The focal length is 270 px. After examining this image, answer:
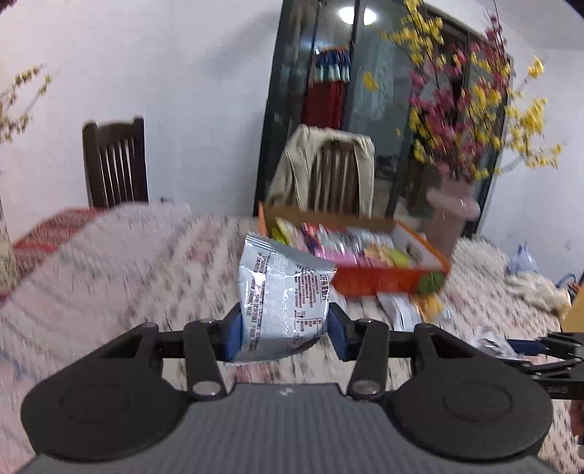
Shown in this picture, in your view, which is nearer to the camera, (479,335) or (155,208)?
(479,335)

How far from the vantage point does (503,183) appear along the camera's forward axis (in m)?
2.09

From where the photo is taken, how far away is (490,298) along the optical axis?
1.497 feet

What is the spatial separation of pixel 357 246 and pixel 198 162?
1.48 m

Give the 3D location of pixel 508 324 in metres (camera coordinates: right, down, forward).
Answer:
(0.422, 0.158, 0.377)

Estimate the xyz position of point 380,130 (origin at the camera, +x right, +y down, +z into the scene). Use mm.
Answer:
(860, -1040, 2290)

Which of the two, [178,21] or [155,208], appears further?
[178,21]

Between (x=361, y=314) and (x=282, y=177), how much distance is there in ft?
3.23

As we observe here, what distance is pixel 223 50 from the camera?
142.4 centimetres

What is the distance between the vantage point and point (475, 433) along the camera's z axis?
0.116 feet

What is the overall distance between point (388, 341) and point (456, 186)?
61.2 cm

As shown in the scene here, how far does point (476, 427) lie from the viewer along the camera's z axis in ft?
0.12

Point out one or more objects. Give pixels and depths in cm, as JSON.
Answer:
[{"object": "silver snack packet", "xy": [283, 297], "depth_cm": 13.3}, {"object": "orange snack box", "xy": [387, 281], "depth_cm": 40.2}]

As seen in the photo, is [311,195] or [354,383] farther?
[311,195]

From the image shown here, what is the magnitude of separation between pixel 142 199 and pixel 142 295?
84.5cm

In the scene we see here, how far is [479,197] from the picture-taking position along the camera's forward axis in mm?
2275

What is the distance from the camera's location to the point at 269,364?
0.28 meters

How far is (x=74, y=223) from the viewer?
1.630 feet
